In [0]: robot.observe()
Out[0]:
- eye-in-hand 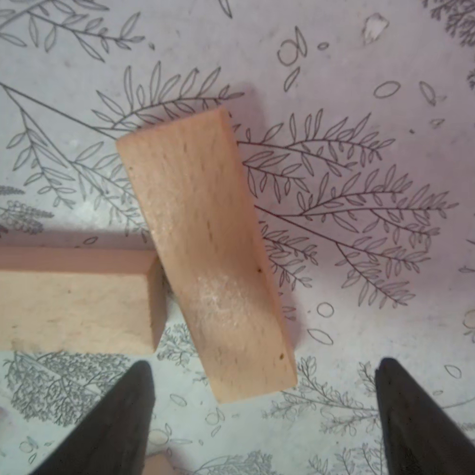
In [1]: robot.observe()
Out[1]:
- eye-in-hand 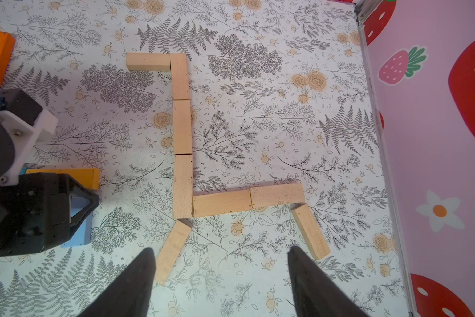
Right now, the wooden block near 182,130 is 23cm from the gripper tips.
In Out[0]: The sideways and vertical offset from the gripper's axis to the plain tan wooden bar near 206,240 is 2cm left and 4cm up.
